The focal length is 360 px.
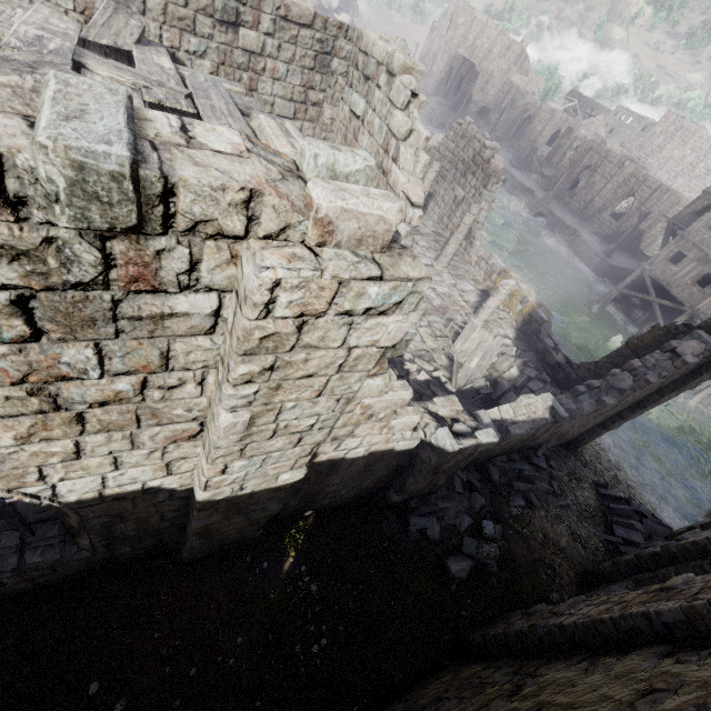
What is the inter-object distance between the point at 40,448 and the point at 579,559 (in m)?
12.8

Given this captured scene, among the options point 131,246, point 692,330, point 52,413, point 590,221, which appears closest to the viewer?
point 131,246

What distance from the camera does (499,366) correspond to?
1320cm

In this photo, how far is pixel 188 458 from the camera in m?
4.02

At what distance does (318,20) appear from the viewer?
9031 millimetres

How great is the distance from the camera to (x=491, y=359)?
509 inches

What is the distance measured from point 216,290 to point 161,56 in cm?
746

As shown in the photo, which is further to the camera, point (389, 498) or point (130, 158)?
point (389, 498)

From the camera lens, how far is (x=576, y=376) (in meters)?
14.4

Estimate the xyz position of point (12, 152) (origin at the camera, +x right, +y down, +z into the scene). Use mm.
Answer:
(-1372, -811, 1423)

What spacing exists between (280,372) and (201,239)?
3.76 ft

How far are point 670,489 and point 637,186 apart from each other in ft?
112

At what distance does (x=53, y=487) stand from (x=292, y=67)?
11.0 meters

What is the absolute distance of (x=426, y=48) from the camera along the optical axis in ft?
236

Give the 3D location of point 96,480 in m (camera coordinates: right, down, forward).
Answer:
(-2.70, 1.30, 3.70)

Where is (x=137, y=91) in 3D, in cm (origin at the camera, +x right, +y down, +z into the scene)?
(-299, -361, 486)

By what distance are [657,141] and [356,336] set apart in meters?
73.5

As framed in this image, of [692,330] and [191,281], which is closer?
[191,281]

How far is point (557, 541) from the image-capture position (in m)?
10.4

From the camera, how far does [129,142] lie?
163cm

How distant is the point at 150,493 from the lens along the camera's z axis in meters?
4.41

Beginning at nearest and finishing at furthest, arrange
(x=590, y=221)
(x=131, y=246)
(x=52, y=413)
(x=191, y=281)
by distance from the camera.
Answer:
(x=131, y=246) → (x=191, y=281) → (x=52, y=413) → (x=590, y=221)

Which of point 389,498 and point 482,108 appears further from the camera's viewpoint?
point 482,108
